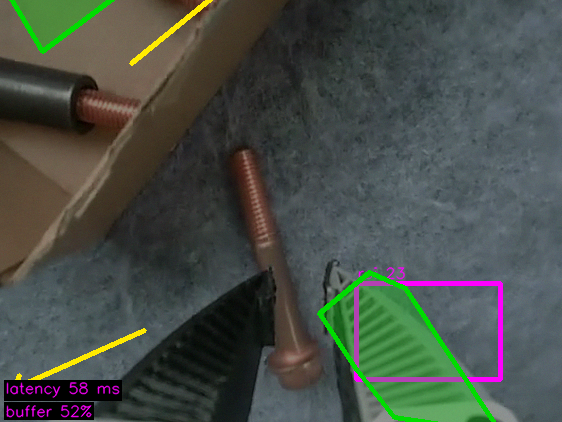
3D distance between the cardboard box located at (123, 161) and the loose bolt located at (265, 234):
52 mm
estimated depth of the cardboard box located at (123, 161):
119 mm
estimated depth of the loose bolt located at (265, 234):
154 mm
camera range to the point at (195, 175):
160 mm
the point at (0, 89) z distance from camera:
147 mm
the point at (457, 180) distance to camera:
148 mm
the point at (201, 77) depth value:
122 mm
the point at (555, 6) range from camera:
137 mm
